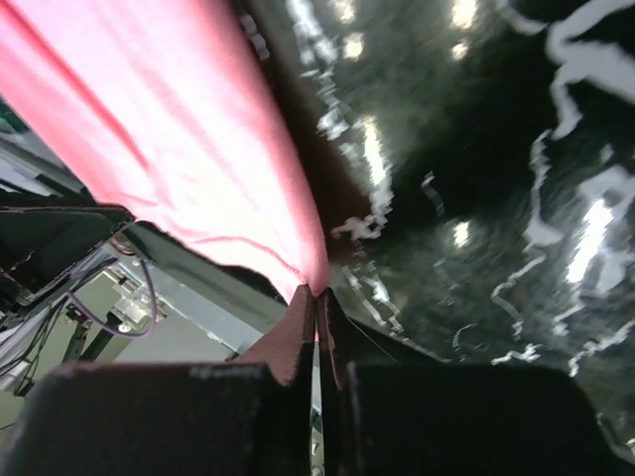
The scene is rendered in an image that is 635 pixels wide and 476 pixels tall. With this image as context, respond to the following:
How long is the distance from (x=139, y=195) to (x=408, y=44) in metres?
0.193

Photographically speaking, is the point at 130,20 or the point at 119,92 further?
the point at 119,92

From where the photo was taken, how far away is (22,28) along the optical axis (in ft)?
0.468

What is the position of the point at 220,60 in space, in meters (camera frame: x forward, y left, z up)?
(0.095, 0.025, 0.044)

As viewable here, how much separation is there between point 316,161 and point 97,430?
92 millimetres

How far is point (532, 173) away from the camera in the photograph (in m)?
0.073

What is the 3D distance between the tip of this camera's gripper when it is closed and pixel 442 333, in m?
0.052

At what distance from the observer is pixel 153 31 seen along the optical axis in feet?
0.327

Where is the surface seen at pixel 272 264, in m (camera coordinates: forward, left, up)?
(0.164, 0.021, -0.009)

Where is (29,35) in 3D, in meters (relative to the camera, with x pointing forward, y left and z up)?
(0.144, 0.109, 0.078)

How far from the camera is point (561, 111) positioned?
2.41 inches

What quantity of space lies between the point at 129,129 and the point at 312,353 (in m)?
0.125

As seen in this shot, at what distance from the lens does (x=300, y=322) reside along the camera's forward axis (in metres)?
0.103

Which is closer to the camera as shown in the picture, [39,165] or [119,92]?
[119,92]

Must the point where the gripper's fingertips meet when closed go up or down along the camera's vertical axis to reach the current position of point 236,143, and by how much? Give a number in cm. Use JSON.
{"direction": "up", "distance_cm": 4.9}

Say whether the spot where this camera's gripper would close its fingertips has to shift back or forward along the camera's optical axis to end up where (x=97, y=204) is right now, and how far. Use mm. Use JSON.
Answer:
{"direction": "forward", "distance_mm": 118}

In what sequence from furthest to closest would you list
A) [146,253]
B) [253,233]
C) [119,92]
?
[146,253], [253,233], [119,92]

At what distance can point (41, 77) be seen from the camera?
167 millimetres

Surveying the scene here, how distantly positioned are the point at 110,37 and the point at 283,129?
60mm

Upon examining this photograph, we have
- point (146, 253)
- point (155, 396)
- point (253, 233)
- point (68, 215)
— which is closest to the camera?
point (155, 396)

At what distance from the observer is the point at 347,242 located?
0.140 m

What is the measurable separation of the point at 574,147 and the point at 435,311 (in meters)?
0.088

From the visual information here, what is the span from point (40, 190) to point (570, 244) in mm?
619

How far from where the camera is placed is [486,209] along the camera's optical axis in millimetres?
87

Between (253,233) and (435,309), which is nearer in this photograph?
(435,309)

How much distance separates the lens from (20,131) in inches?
14.39

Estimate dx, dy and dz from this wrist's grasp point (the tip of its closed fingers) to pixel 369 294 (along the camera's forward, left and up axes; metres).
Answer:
(0.015, -0.022, -0.003)
